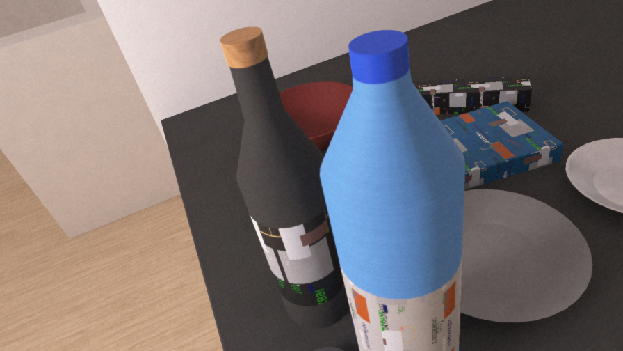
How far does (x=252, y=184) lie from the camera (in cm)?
34.2

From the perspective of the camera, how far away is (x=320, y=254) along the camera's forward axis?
0.388 m

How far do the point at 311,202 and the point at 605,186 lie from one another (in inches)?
15.45

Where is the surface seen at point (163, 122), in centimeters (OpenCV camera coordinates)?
(-30.4, -10.8, 88.6)

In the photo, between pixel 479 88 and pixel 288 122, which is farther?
pixel 479 88

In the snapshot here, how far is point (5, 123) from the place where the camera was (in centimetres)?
173.4

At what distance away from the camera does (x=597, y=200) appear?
0.488 metres

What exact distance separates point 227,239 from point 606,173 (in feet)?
1.609

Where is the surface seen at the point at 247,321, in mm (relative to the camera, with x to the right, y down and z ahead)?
(-71, 160, 475)

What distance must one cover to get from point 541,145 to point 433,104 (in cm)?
19.1

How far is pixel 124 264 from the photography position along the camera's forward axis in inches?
74.51

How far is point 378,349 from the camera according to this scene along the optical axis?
33.3cm

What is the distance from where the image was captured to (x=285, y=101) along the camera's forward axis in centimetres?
76.7

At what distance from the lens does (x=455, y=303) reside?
310 mm

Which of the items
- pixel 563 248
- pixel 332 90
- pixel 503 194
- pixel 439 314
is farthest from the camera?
pixel 332 90

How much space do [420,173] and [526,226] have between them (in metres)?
0.328

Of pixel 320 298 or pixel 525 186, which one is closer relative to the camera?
pixel 320 298
